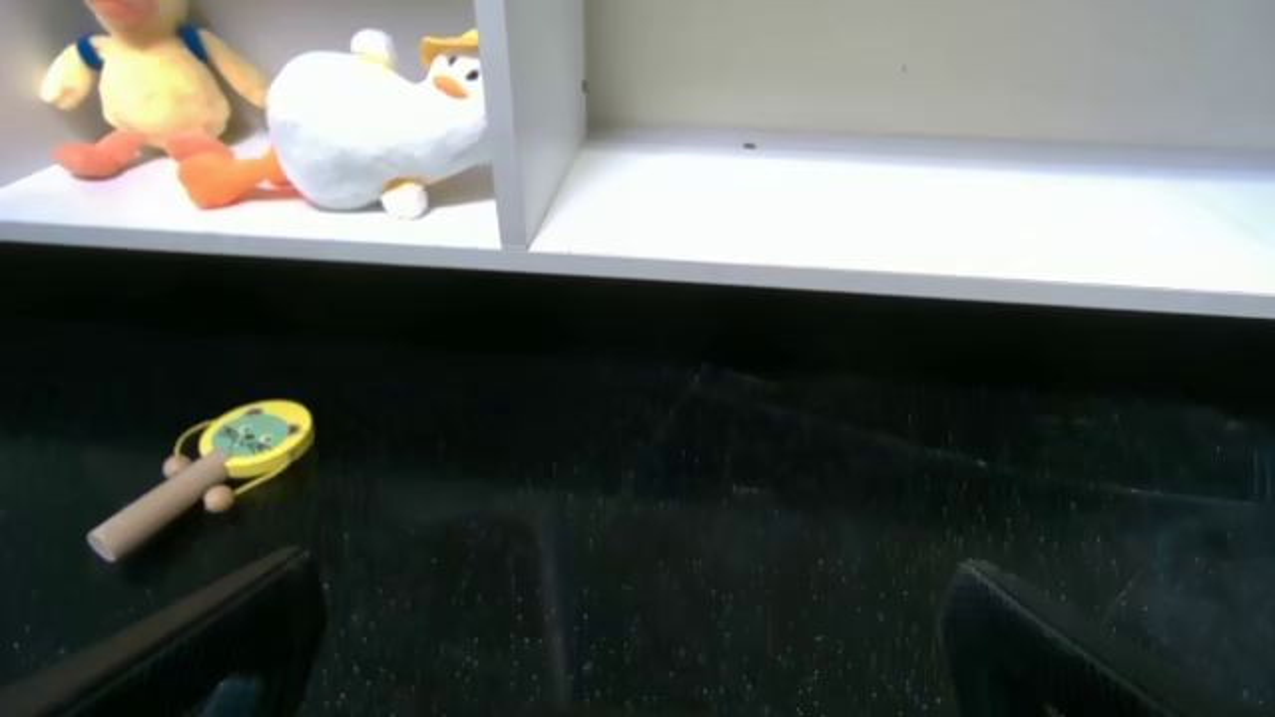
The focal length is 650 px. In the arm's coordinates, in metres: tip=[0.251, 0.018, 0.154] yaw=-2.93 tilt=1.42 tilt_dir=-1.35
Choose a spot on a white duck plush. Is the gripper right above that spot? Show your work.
White duck plush: pixel (373, 136)
Spot straight below the gripper: below the image
Error right in the image ≈ -0.130 m
Error up in the image ≈ 0.247 m
Image right, in the arm's axes = (cos(yaw), sin(yaw)) = (cos(-2.93), sin(-2.93)) = (-0.978, -0.210)
Image up, in the arm's axes = (-sin(yaw), cos(yaw)) = (0.210, -0.978)
Move = error right · image right + error up · image up = -0.130 · (-0.978, -0.210) + 0.247 · (0.210, -0.978) = (0.179, -0.214) m
Goal = tip + move = (0.251, 0.018) + (0.179, -0.214) = (0.430, -0.196) m
Distance to move = √(0.179² + (-0.214)²) = 0.279 m
Lined up (within 0.02 m)? 0.279 ≥ 0.02, so no
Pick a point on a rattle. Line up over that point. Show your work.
Rattle: pixel (259, 437)
Spot straight below the gripper: below the image
Error right in the image ≈ -0.189 m
Error up in the image ≈ 0.167 m
Image right, in the arm's axes = (cos(yaw), sin(yaw)) = (cos(-2.93), sin(-2.93)) = (-0.978, -0.210)
Image up, in the arm's axes = (-sin(yaw), cos(yaw)) = (0.210, -0.978)
Move = error right · image right + error up · image up = -0.189 · (-0.978, -0.210) + 0.167 · (0.210, -0.978) = (0.220, -0.124) m
Goal = tip + move = (0.251, 0.018) + (0.220, -0.124) = (0.471, -0.106) m
Distance to move = √(0.220² + (-0.124)²) = 0.253 m
Lined up already (within 0.02 m)? 0.253 ≥ 0.02, so no
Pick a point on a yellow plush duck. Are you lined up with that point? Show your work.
Yellow plush duck: pixel (152, 60)
Spot straight below the gripper: below the image
Error right in the image ≈ -0.287 m
Error up in the image ≈ 0.336 m
Image right, in the arm's axes = (cos(yaw), sin(yaw)) = (cos(-2.93), sin(-2.93)) = (-0.978, -0.210)
Image up, in the arm's axes = (-sin(yaw), cos(yaw)) = (0.210, -0.978)
Move = error right · image right + error up · image up = -0.287 · (-0.978, -0.210) + 0.336 · (0.210, -0.978) = (0.351, -0.268) m
Goal = tip + move = (0.251, 0.018) + (0.351, -0.268) = (0.602, -0.250) m
Distance to move = √(0.351² + (-0.268)²) = 0.442 m
Lined up (within 0.02 m)? 0.442 ≥ 0.02, so no
